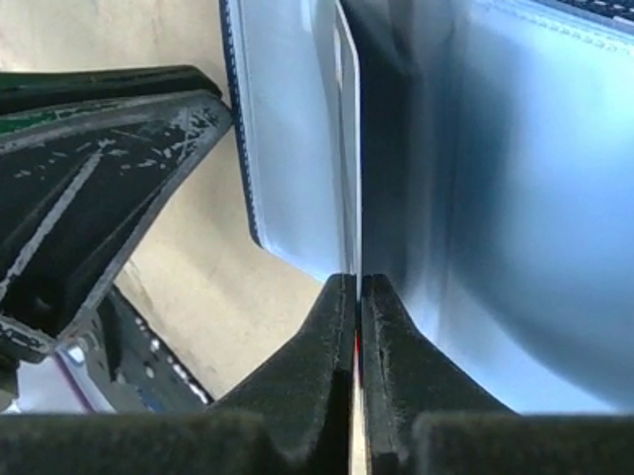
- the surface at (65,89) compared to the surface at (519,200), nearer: The surface at (519,200)
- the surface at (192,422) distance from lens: 0.035 m
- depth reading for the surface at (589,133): 0.113 m
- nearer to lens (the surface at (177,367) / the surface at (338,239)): The surface at (338,239)
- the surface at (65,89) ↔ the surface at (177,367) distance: 0.202 m
